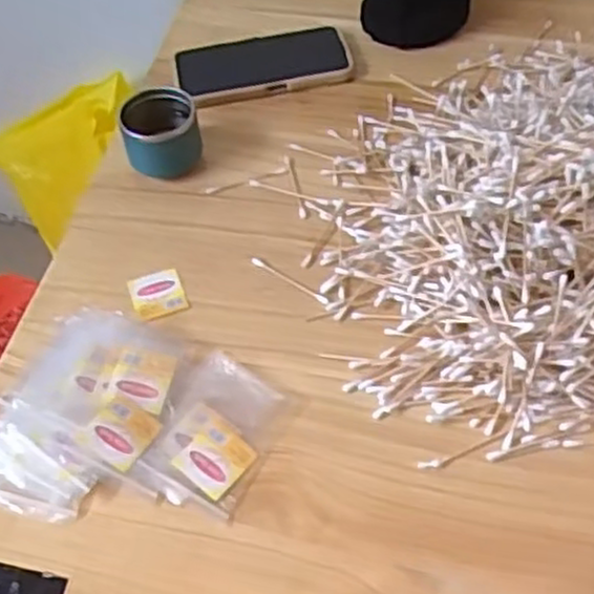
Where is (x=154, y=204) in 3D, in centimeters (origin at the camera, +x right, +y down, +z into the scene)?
(-11.9, -7.8, 65.3)

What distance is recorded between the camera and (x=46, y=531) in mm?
476

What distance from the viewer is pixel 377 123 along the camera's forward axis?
695 millimetres

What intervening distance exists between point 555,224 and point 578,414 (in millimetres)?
128

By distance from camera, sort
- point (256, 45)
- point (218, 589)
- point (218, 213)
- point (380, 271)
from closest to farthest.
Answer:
point (218, 589) → point (380, 271) → point (218, 213) → point (256, 45)

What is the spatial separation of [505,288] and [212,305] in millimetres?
209

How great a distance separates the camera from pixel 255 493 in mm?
489

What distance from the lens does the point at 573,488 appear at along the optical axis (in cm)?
48.6

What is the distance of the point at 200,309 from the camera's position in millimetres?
578

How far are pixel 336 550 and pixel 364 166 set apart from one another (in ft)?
1.075

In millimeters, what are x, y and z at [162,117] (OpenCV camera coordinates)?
(-120, -159, 691)

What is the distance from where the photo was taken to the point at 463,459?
0.498m

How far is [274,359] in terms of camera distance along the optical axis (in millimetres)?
549

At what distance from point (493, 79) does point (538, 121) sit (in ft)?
0.508

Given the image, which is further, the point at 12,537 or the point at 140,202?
the point at 140,202

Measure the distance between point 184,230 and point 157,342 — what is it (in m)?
0.123

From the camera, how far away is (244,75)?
73.6cm

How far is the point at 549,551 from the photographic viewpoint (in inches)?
18.14

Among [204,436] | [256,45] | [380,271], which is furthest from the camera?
[256,45]

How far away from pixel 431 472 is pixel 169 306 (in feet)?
0.748

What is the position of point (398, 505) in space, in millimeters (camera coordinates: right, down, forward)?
(62, 128, 480)

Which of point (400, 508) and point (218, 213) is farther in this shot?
point (218, 213)
